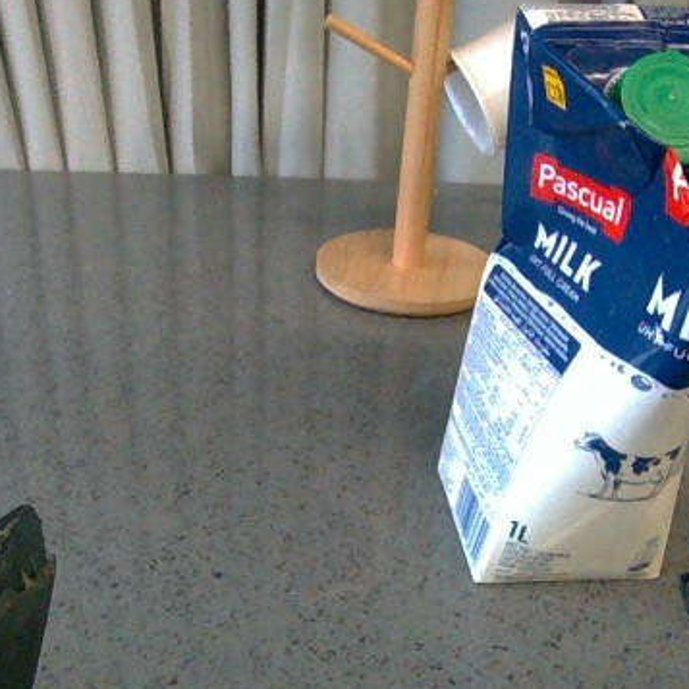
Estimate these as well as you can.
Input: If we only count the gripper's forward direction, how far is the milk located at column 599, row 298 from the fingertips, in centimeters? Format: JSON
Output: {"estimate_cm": 14.1}
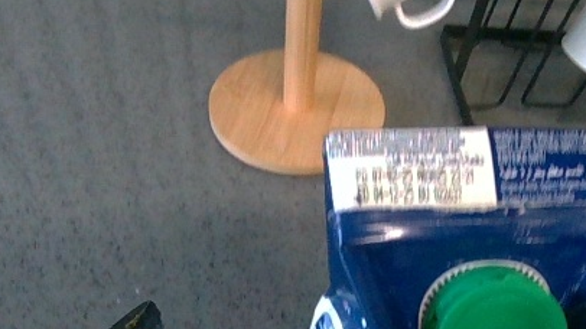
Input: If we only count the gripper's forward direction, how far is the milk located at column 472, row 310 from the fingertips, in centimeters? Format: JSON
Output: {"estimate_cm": 1.3}
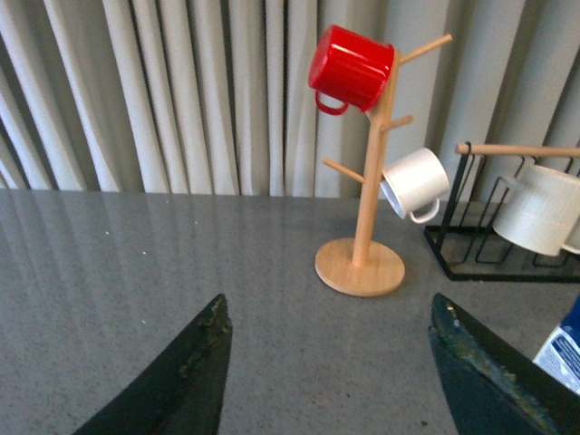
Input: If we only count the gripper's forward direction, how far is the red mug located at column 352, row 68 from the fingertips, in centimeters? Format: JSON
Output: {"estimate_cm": 31.1}
